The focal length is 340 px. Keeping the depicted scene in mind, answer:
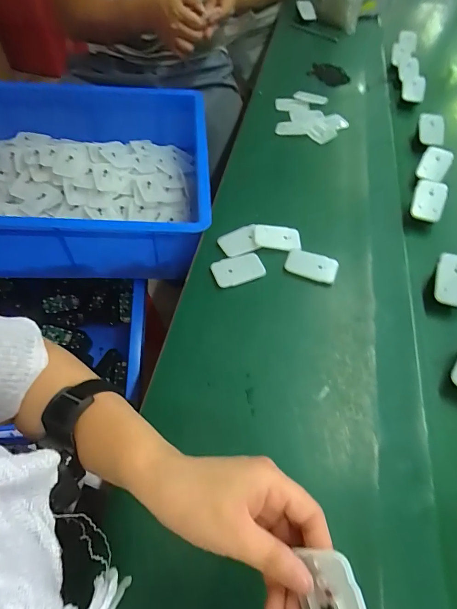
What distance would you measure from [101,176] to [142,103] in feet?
0.615

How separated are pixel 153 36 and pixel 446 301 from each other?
766 millimetres

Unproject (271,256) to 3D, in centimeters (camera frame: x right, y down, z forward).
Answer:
(6.0, -6.7, 48.3)

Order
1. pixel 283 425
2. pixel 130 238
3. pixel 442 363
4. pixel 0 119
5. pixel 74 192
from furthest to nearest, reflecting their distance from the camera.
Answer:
1. pixel 0 119
2. pixel 74 192
3. pixel 130 238
4. pixel 442 363
5. pixel 283 425

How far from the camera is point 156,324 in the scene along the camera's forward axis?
38.88 inches

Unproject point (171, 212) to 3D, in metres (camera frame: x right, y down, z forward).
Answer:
(-0.108, -0.174, 0.649)

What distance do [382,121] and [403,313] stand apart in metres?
0.417

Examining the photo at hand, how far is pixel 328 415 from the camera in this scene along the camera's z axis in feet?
1.192

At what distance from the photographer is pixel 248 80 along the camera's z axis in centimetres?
114.0

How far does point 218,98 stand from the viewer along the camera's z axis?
848 mm

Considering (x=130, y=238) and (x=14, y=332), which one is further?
(x=130, y=238)

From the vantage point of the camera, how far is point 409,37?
2.407 feet

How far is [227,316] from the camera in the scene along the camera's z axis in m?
0.431

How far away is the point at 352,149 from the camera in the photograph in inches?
24.69

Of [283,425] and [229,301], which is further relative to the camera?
[229,301]

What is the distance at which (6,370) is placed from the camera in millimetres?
263

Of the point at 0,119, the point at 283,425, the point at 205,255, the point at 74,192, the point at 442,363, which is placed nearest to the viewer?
the point at 283,425

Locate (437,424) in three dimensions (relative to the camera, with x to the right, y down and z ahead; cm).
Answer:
(22.5, 12.9, 36.9)

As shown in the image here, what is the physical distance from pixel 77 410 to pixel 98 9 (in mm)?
826

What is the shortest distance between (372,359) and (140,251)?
15.09 inches

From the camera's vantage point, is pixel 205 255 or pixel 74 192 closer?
pixel 205 255

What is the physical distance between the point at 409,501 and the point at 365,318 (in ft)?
0.664

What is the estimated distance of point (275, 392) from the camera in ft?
1.243
